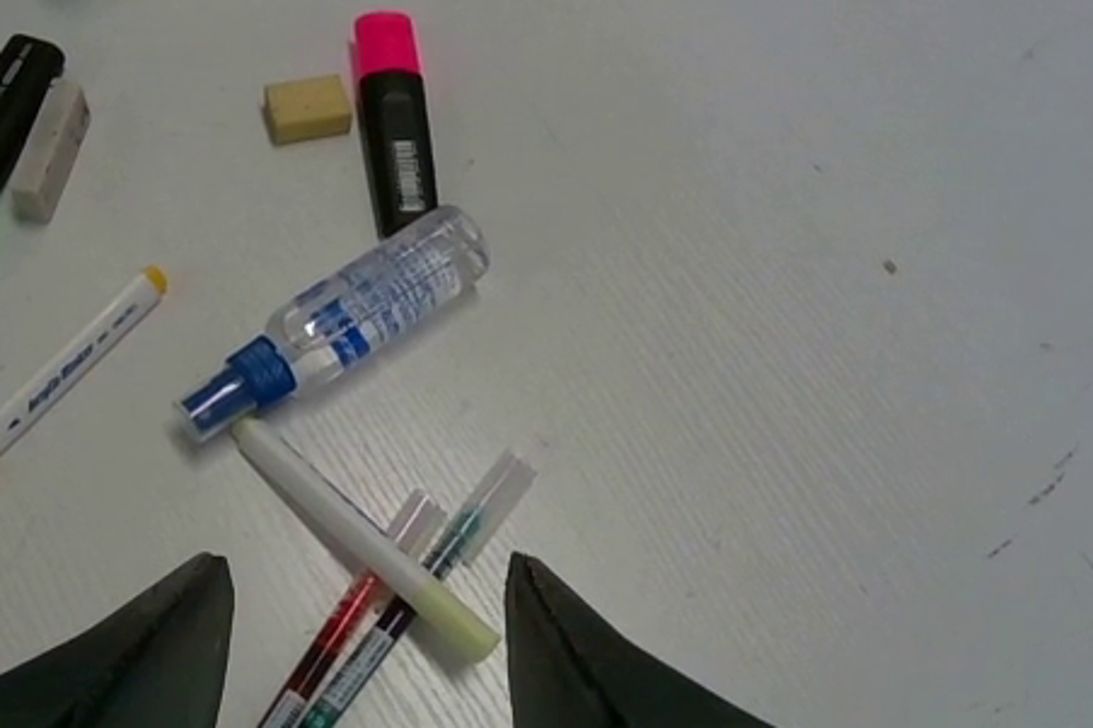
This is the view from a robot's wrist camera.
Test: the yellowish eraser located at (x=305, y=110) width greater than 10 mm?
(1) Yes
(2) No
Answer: 1
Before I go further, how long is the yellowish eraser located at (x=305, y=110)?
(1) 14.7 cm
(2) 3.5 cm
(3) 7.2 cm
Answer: 2
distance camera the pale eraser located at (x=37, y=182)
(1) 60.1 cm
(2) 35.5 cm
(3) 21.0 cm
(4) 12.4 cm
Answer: 2
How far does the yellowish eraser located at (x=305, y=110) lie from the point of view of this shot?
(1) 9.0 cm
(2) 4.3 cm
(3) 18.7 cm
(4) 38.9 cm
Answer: 4
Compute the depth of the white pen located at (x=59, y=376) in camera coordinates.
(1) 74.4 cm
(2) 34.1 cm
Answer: 2
